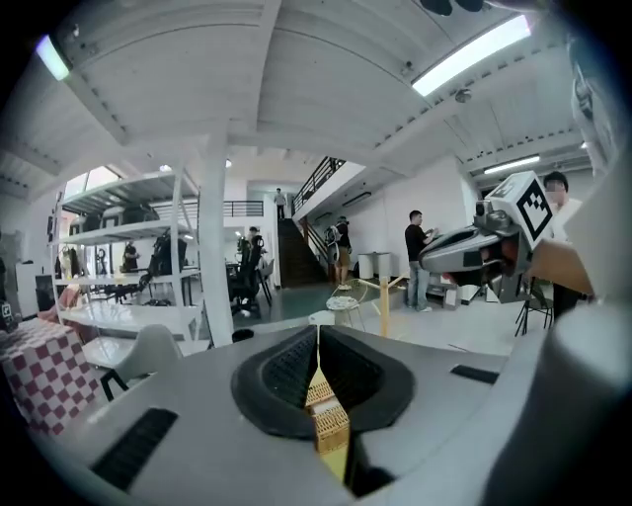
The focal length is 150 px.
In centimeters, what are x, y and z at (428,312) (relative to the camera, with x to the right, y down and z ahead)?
(189.1, 101.8, 208.2)

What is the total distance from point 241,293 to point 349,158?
262.9cm

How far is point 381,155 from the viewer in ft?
7.171

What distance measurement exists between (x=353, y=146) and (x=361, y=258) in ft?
8.936

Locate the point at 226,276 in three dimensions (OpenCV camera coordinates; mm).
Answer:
(-1067, 281, 1614)

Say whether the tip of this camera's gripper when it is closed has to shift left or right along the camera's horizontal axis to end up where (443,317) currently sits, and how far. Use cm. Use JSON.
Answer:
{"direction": "right", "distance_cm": 197.7}

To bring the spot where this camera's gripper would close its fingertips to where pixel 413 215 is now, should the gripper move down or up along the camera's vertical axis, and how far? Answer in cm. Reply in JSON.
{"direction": "up", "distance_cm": 70.8}

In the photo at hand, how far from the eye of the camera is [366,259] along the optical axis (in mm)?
3860

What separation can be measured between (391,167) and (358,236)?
2.546m

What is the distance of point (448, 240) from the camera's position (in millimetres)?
176

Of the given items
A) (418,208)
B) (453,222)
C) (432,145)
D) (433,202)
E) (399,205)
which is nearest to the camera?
(432,145)

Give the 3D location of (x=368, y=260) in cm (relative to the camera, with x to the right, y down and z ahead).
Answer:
(140.3, 20.6, 385.4)

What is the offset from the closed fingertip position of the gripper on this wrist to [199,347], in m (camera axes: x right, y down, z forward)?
(-1.286, 0.990, 1.120)

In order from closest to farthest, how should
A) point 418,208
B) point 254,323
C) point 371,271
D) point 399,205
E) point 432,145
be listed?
point 254,323
point 432,145
point 418,208
point 399,205
point 371,271

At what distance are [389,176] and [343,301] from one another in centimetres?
326.0

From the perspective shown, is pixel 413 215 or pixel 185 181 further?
pixel 413 215

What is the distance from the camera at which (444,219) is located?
2.382 meters

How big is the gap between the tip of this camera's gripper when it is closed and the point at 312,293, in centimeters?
300.5

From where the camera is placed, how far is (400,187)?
3.232 meters

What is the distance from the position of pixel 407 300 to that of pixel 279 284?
2859 millimetres

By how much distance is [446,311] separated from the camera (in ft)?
6.366

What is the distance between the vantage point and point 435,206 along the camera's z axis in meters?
2.513

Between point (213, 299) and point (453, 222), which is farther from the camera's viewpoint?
point (453, 222)

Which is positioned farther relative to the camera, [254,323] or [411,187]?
[411,187]

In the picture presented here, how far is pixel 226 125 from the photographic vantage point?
1.358m

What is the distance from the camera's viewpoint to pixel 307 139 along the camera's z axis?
1.785 meters

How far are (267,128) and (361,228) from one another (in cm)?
379.7
